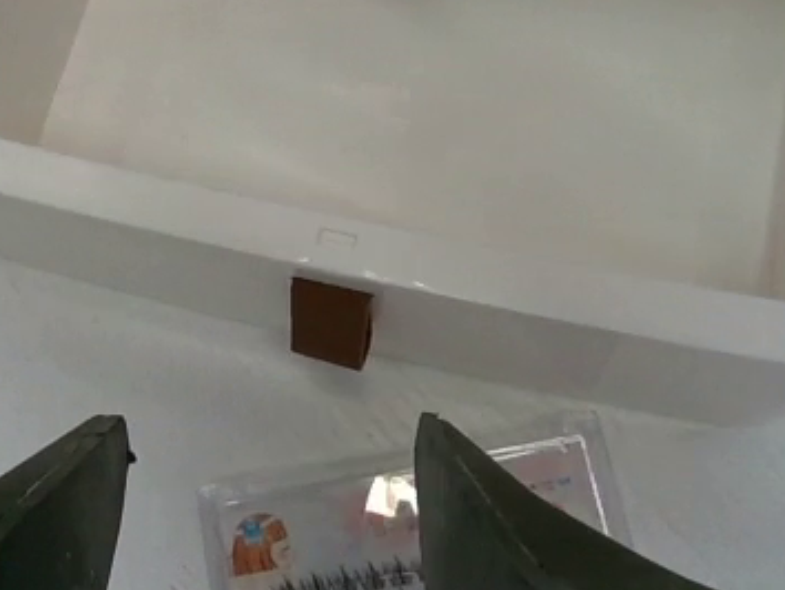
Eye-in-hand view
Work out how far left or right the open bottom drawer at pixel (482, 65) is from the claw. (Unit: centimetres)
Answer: right by 6.4 centimetres
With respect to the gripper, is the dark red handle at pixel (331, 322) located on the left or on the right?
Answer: right
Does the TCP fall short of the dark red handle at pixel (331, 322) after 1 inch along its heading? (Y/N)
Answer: Y
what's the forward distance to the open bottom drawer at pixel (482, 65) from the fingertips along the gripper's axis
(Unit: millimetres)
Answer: 170 millimetres
